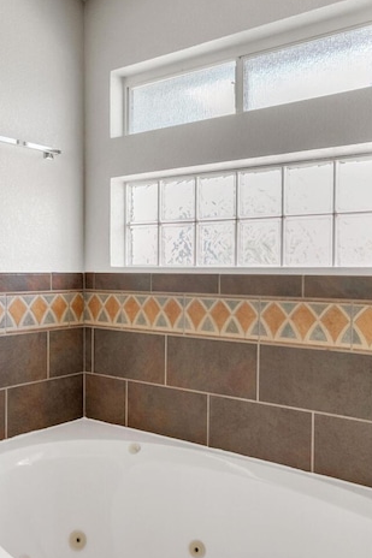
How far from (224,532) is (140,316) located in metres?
0.92

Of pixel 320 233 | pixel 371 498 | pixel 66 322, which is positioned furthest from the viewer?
pixel 66 322

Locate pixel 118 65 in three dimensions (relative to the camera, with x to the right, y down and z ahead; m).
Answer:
(-0.31, -0.97, 2.52)

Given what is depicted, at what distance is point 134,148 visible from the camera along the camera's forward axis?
250cm

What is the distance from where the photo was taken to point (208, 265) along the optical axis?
7.84 feet

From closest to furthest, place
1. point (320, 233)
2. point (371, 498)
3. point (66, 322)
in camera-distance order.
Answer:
point (371, 498) → point (320, 233) → point (66, 322)

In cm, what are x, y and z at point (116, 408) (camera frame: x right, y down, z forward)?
(-32, 58, 256)

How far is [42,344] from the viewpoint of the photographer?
2470 millimetres

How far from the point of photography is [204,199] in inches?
95.6

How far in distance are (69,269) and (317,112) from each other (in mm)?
1303

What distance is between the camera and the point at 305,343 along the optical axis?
79.1 inches

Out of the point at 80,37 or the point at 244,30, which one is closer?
the point at 244,30

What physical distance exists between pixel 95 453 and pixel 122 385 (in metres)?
0.36

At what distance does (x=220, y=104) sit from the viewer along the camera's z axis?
2.37 meters

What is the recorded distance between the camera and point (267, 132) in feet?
6.96

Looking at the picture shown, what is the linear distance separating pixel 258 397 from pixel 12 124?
1.49m

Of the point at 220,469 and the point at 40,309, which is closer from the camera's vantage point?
the point at 220,469

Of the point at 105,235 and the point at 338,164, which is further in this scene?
the point at 105,235

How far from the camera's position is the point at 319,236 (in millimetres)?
2121

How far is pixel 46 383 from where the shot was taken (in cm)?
249

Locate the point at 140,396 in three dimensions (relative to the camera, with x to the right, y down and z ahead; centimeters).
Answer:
(-20, 51, 247)

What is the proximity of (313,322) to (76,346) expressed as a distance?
117cm

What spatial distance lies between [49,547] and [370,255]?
5.13ft
